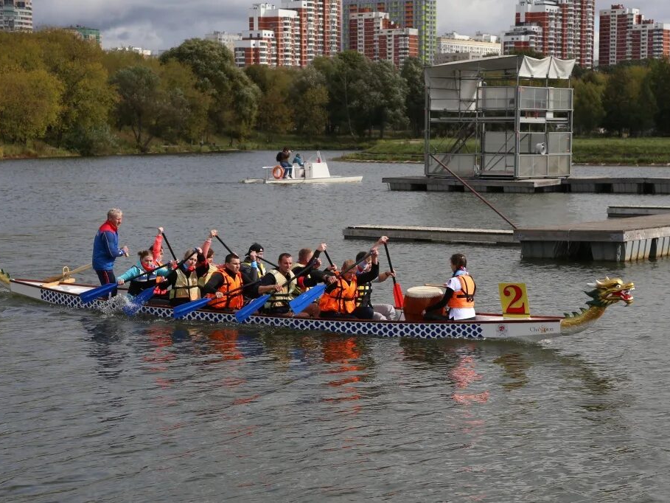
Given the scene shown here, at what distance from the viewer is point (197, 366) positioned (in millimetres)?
16658

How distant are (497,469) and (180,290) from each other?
9822 millimetres

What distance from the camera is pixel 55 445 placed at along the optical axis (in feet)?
42.0

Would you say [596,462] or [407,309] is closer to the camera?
[596,462]

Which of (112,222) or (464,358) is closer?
(464,358)

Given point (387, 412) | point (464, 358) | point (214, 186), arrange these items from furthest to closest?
point (214, 186) → point (464, 358) → point (387, 412)

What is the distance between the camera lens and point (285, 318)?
1904 cm

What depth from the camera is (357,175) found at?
2801 inches

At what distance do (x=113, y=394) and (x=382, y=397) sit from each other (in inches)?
160

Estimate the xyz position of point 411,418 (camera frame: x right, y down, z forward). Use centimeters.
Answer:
(106, 231, 1387)

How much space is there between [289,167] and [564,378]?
4664 centimetres

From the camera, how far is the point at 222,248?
106 ft

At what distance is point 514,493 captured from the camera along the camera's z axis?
1131 cm

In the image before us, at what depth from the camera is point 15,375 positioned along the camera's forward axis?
1624cm

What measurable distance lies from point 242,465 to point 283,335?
692cm

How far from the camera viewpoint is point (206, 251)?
66.8 ft

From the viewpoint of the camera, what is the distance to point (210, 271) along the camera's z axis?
803 inches

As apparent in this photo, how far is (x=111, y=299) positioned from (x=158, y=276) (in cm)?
119

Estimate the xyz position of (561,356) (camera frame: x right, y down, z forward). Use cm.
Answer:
(390, 181, 1729)

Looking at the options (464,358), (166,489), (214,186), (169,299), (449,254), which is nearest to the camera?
(166,489)

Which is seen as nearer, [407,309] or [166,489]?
[166,489]

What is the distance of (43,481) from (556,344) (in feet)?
32.3

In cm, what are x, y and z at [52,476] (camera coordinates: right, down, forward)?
(-333, 266, 1175)
